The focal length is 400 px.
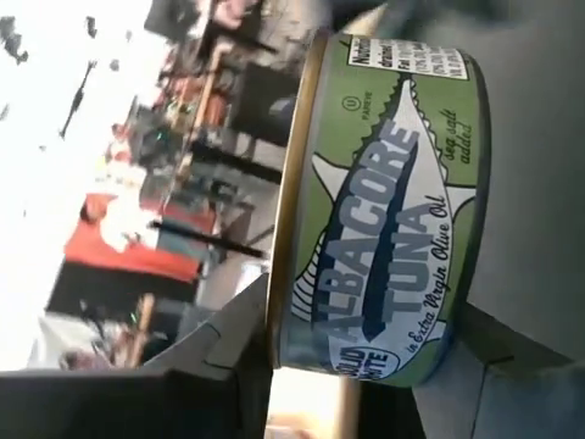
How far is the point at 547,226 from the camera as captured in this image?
198 millimetres

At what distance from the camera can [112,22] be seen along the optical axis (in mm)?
3711

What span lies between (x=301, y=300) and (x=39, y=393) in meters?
0.046

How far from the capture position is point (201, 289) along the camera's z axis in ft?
14.087

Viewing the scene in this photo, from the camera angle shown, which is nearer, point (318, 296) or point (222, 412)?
point (222, 412)

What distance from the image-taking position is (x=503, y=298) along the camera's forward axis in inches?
8.28

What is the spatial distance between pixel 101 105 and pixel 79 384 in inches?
167.69

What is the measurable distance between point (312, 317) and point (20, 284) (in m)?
4.389

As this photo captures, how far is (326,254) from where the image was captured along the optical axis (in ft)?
0.235

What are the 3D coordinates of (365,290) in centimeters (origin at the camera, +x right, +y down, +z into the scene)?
(1.3, 1.3, 7.2)

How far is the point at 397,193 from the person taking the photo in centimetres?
7.1

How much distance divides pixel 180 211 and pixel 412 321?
4.124 meters

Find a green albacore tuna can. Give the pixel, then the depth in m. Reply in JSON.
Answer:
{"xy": [384, 209], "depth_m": 0.071}

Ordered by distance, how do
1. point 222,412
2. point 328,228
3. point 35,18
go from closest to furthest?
point 222,412, point 328,228, point 35,18

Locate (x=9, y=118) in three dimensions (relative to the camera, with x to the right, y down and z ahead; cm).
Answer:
(-252.1, -89.4, 355.4)

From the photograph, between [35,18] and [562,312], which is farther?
[35,18]

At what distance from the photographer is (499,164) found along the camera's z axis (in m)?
0.238

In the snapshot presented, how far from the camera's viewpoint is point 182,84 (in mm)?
3906
